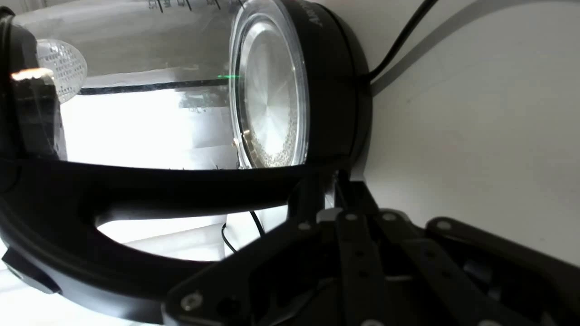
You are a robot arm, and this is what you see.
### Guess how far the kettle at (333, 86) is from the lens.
Maybe 19.7 centimetres.

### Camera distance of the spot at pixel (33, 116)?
The camera is 15.7 centimetres from the spot at pixel (33, 116).

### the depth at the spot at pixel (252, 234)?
Maybe 53.7 centimetres.

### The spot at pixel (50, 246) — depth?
13.1 centimetres.

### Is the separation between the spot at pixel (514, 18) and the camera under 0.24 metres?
Yes

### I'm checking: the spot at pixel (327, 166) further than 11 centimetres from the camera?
Yes

